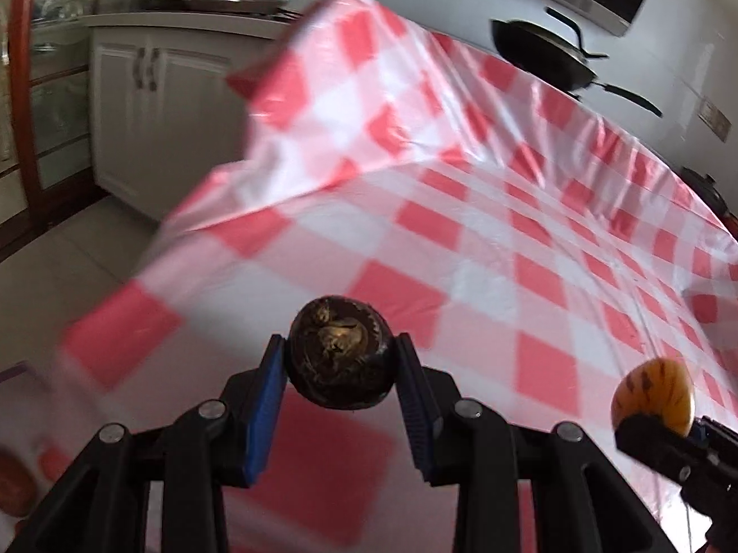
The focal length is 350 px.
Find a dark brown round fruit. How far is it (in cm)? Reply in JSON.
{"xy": [339, 352], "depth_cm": 10.5}
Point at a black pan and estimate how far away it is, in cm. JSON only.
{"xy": [546, 53], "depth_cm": 56.3}
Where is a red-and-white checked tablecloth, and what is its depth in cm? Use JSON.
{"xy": [484, 238], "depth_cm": 29.9}
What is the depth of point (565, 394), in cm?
17.5
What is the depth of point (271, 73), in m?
0.221
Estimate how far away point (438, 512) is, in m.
0.110
